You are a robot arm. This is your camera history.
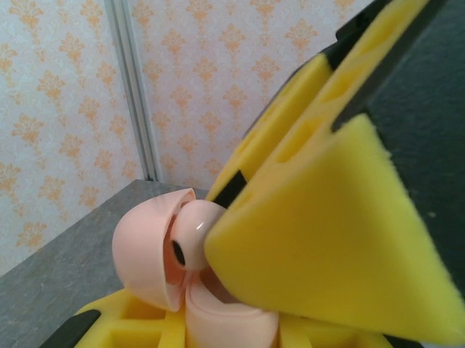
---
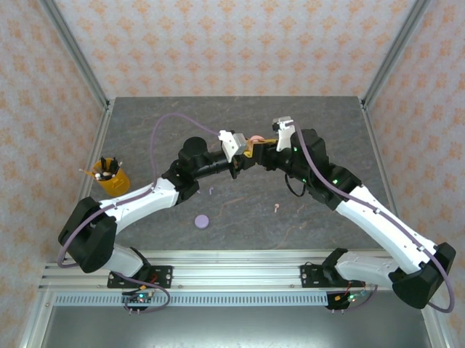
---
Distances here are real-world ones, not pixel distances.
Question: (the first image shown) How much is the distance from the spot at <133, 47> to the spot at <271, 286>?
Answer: The distance is about 29 in.

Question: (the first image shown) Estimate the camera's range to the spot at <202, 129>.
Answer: Somewhere near 28 in.

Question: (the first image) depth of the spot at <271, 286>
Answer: I'd say 2 in.

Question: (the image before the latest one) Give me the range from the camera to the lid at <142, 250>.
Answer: It's 2 in away.

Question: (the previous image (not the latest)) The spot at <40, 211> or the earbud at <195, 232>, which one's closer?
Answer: The earbud at <195, 232> is nearer.

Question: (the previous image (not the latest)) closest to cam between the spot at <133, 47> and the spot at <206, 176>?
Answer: It's the spot at <133, 47>.

